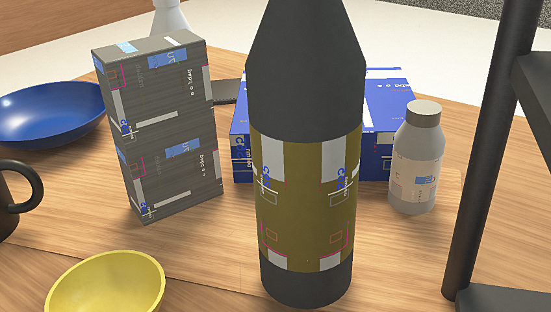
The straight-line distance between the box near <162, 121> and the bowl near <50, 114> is 0.316 m.
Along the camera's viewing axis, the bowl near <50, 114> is 0.652 m out.
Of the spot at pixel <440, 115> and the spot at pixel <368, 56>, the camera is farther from the spot at pixel <368, 56>.
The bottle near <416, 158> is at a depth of 0.424 m.
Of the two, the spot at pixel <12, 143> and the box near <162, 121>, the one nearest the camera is the box near <162, 121>.
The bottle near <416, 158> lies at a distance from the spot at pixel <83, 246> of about 0.312 m.
